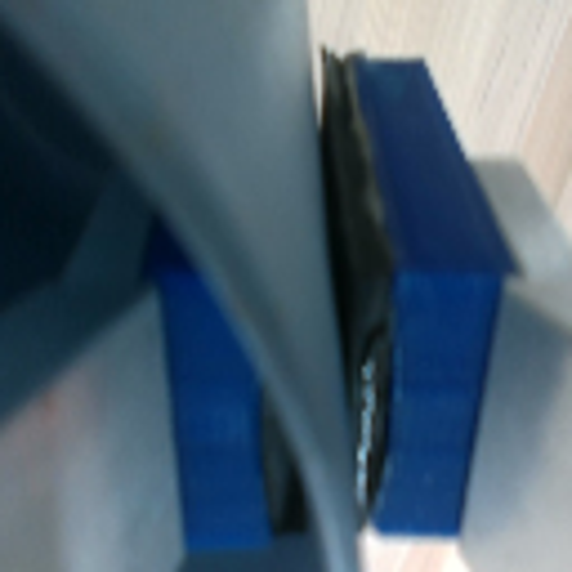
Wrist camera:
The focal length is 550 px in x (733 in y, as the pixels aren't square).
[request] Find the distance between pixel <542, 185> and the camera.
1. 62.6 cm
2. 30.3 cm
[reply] 2.
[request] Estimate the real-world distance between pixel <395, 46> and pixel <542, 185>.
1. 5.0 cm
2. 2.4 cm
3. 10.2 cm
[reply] 3.
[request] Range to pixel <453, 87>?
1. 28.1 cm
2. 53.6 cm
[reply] 1.
